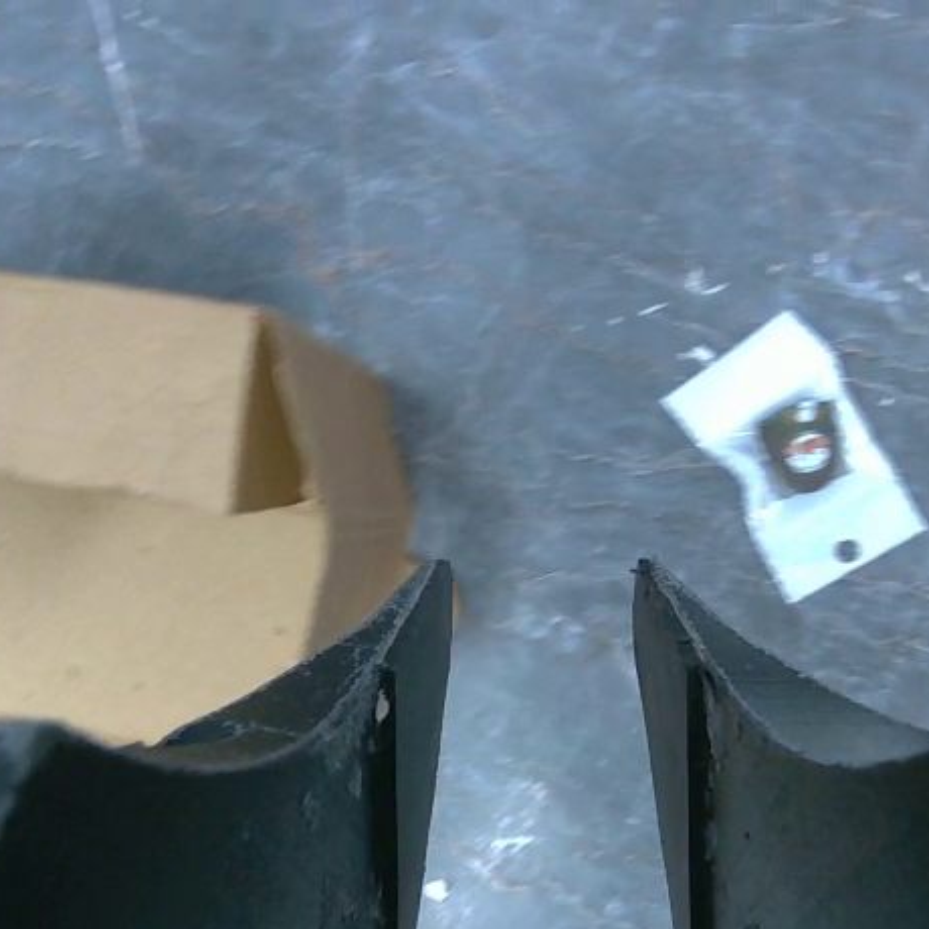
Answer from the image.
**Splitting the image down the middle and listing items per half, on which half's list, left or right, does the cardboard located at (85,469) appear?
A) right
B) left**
B

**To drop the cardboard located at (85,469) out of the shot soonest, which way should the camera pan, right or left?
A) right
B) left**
A

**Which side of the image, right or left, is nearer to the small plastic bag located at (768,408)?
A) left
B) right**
B

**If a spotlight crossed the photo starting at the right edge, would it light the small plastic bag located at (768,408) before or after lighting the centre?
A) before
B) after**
A

